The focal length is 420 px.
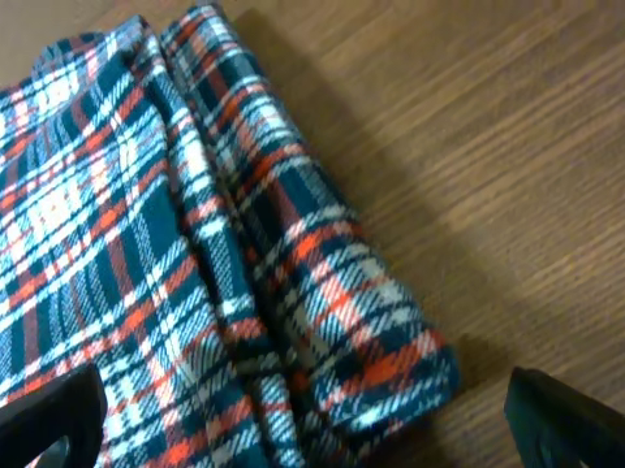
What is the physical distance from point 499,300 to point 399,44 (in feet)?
0.37

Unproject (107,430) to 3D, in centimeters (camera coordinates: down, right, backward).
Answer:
(5.3, -5.5, -11.4)

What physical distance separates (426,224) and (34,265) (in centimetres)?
13.4

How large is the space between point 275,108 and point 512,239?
92mm

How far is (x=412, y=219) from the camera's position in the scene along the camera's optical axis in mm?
142

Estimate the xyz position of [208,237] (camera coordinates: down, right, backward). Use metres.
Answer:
(0.001, -0.030, -0.123)

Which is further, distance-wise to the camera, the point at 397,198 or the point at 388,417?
the point at 397,198

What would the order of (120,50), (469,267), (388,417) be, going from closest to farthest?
(388,417)
(469,267)
(120,50)

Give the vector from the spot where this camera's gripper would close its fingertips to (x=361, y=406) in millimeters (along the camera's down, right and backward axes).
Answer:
(8, 11, -10)

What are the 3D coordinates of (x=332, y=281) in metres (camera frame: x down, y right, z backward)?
(0.013, 0.005, -0.113)

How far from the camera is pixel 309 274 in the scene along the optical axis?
11.7cm

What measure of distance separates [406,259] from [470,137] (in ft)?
0.16

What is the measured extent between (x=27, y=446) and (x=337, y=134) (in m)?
0.14

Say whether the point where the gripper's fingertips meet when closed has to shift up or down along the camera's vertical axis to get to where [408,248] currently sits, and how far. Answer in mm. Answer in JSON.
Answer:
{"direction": "up", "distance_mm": 30}

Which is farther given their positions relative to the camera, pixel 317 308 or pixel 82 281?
pixel 82 281

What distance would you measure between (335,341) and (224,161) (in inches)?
3.03

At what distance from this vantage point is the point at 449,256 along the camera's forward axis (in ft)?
0.43

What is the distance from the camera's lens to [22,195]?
6.38 inches

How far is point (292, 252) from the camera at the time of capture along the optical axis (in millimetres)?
122

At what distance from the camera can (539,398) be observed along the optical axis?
8.3cm

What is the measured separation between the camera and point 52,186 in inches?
6.16

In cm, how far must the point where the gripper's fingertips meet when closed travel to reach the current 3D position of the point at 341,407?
1.6

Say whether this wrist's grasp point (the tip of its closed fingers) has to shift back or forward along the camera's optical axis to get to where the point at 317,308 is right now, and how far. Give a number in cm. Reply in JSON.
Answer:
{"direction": "forward", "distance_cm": 1.9}

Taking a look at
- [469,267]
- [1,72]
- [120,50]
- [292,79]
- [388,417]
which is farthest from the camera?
[1,72]

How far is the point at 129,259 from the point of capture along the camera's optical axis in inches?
5.14

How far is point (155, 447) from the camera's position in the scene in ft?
0.36
